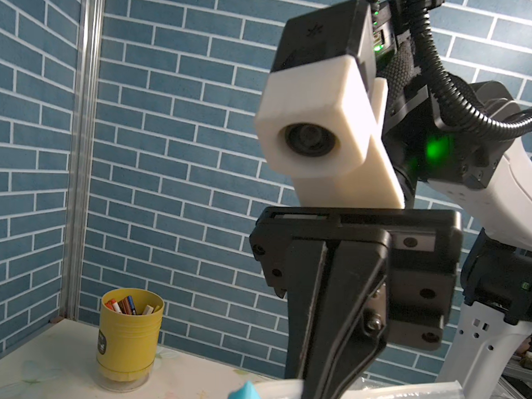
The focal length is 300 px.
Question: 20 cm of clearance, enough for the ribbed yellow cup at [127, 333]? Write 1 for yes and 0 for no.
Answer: 1

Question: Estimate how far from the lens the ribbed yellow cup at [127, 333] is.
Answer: 53.6 cm.

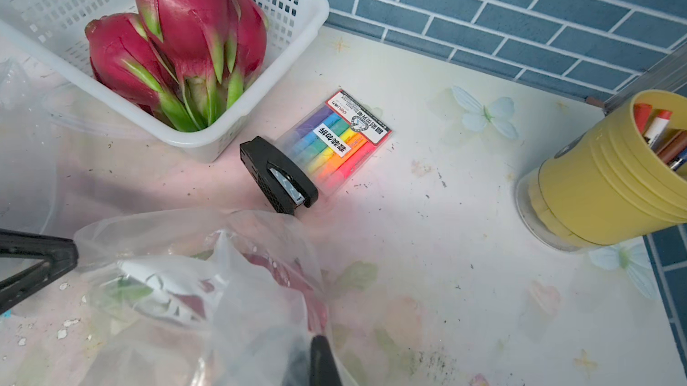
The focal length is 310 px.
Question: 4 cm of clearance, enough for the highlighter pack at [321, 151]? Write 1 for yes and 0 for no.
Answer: 0

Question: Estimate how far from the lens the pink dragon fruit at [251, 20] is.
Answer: 37.2 cm.

